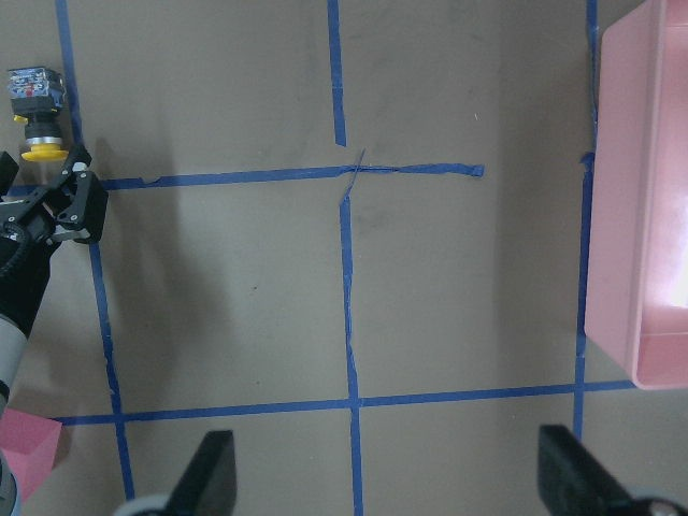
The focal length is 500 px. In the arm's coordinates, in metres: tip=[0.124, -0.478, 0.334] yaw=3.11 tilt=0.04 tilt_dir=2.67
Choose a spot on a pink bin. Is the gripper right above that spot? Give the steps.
Pink bin: pixel (636, 314)
Going straight down, the gripper lands at: (349, 278)
Offset right in the image ≈ 0.228 m
Offset up in the image ≈ -0.021 m
Image right, in the arm's axes = (cos(yaw), sin(yaw)) = (cos(3.11), sin(3.11)) = (-1.000, 0.032)
Image up, in the arm's axes = (-sin(yaw), cos(yaw)) = (-0.032, -1.000)
Move = offset right * image right + offset up * image up = 0.228 * (-1.000, 0.032) + (-0.021) * (-0.032, -1.000) = (-0.227, 0.028) m
Target = tip + move = (0.124, -0.478) + (-0.227, 0.028) = (-0.103, -0.450) m
Length of the move = sqrt((-0.227)^2 + 0.028^2) = 0.229 m
Lined up (within 0.02 m)? 0.229 >= 0.02, so no
